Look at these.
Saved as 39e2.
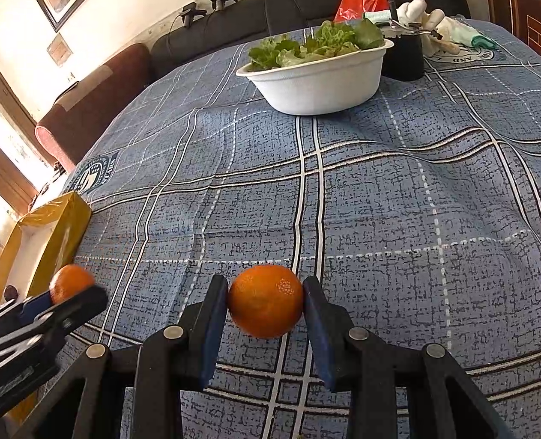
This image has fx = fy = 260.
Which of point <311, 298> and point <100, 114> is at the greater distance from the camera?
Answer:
Point <100, 114>.
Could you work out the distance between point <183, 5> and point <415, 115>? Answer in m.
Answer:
Roughly 1.762 m.
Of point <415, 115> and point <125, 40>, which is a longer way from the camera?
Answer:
Point <125, 40>.
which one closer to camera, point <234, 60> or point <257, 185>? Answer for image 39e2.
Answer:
Point <257, 185>.
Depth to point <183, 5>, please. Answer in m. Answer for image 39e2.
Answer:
Roughly 1.196 m.
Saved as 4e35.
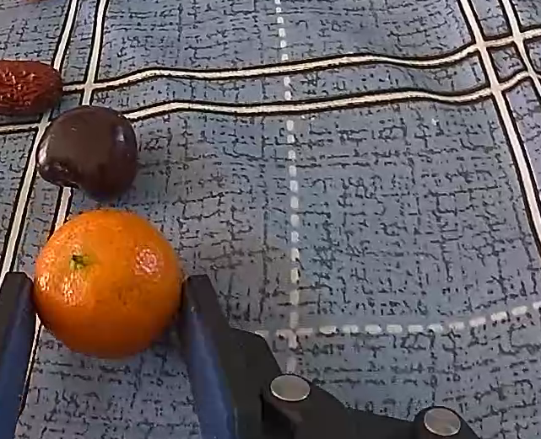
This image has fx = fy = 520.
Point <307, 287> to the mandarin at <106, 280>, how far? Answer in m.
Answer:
Roughly 0.052 m.
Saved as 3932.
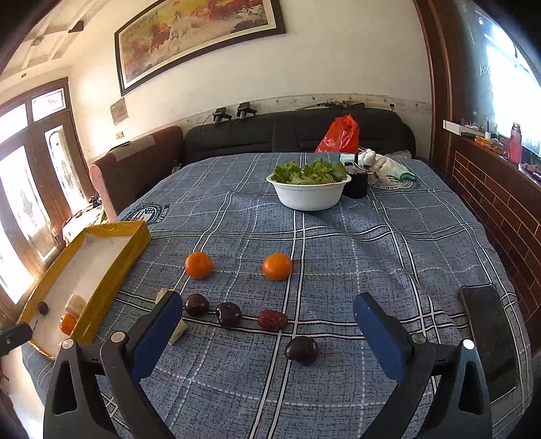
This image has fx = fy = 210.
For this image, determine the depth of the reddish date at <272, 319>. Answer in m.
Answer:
Roughly 0.192 m.
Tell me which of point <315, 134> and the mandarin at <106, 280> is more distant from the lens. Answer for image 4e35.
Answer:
Point <315, 134>.
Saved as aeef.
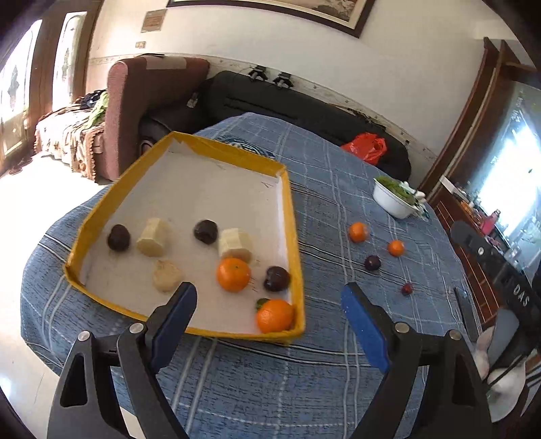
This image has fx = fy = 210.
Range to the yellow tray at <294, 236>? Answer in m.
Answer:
Roughly 0.246 m.
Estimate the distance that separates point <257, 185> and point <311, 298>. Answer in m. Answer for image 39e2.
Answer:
Roughly 0.122 m.
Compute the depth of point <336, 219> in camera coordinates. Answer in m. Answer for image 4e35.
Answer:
Roughly 0.141 m.
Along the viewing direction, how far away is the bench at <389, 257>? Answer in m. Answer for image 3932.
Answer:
Roughly 0.243 m.
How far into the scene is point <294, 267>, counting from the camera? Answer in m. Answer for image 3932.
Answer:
Roughly 0.265 m.
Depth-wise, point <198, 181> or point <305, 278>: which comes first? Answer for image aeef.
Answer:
Point <305, 278>.
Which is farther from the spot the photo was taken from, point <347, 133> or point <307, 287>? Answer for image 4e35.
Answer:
Point <347, 133>.
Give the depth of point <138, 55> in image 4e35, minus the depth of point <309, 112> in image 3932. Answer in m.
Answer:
-1.162 m.
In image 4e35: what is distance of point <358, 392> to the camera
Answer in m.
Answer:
Roughly 0.118 m.
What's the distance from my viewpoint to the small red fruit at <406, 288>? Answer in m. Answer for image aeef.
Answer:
Roughly 0.290 m.
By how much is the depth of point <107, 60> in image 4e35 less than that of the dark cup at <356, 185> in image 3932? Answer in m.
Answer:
0.194 m.
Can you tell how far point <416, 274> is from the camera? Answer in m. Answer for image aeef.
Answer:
Roughly 0.348 m.
